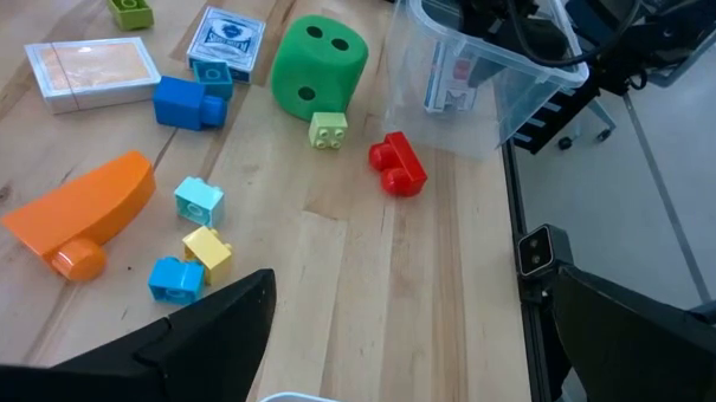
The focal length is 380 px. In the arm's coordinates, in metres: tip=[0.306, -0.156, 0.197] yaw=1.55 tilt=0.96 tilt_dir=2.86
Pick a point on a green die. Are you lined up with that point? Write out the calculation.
Green die: at (317, 64)
Spot straight below the gripper: (293, 390)
Offset right in the image ≈ -0.020 m, after correcting for the viewing angle (in raw pixels, the point is right of the landing spot)
Offset up in the image ≈ 0.271 m
Image right, in the arm's axes = (cos(yaw), sin(yaw)) = (cos(1.55), sin(1.55)) = (0.021, 1.000)
Image up, in the arm's axes = (-sin(yaw), cos(yaw)) = (-1.000, 0.021)
Move = offset right · image right + offset up · image up = -0.020 · (0.021, 1.000) + 0.271 · (-1.000, 0.021) = (-0.271, -0.014) m
Goal = tip + move = (0.306, -0.156) + (-0.271, -0.014) = (0.035, -0.170) m
Length of the move = √((-0.271)² + (-0.014)²) = 0.271 m
Lined up (within 0.02 m)? 0.271 ≥ 0.02, so no
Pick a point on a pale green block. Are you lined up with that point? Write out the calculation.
Pale green block: at (328, 128)
Spot straight below the gripper: (293, 390)
Offset right in the image ≈ 0.003 m
Offset up in the image ≈ 0.237 m
Image right, in the arm's axes = (cos(yaw), sin(yaw)) = (cos(1.55), sin(1.55)) = (0.021, 1.000)
Image up, in the arm's axes = (-sin(yaw), cos(yaw)) = (-1.000, 0.021)
Move = offset right · image right + offset up · image up = 0.003 · (0.021, 1.000) + 0.237 · (-1.000, 0.021) = (-0.237, 0.008) m
Goal = tip + move = (0.306, -0.156) + (-0.237, 0.008) = (0.069, -0.148) m
Length of the move = √((-0.237)² + 0.008²) = 0.237 m
Lined up (within 0.02 m)? 0.237 ≥ 0.02, so no
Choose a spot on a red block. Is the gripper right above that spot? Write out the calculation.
Red block: at (398, 163)
Spot straight below the gripper: (293, 390)
Offset right in the image ≈ 0.079 m
Offset up in the image ≈ 0.215 m
Image right, in the arm's axes = (cos(yaw), sin(yaw)) = (cos(1.55), sin(1.55)) = (0.021, 1.000)
Image up, in the arm's axes = (-sin(yaw), cos(yaw)) = (-1.000, 0.021)
Move = offset right · image right + offset up · image up = 0.079 · (0.021, 1.000) + 0.215 · (-1.000, 0.021) = (-0.213, 0.084) m
Goal = tip + move = (0.306, -0.156) + (-0.213, 0.084) = (0.093, -0.072) m
Length of the move = √((-0.213)² + 0.084²) = 0.229 m
Lined up (within 0.02 m)? 0.229 ≥ 0.02, so no
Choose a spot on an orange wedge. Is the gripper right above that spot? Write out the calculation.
Orange wedge: at (77, 215)
Spot straight below the gripper: (293, 390)
Offset right in the image ≈ -0.163 m
Offset up in the image ≈ 0.098 m
Image right, in the arm's axes = (cos(yaw), sin(yaw)) = (cos(1.55), sin(1.55)) = (0.021, 1.000)
Image up, in the arm's axes = (-sin(yaw), cos(yaw)) = (-1.000, 0.021)
Move = offset right · image right + offset up · image up = -0.163 · (0.021, 1.000) + 0.098 · (-1.000, 0.021) = (-0.101, -0.161) m
Goal = tip + move = (0.306, -0.156) + (-0.101, -0.161) = (0.205, -0.317) m
Length of the move = √((-0.101)² + (-0.161)²) = 0.190 m
Lined up (within 0.02 m)? 0.190 ≥ 0.02, so no
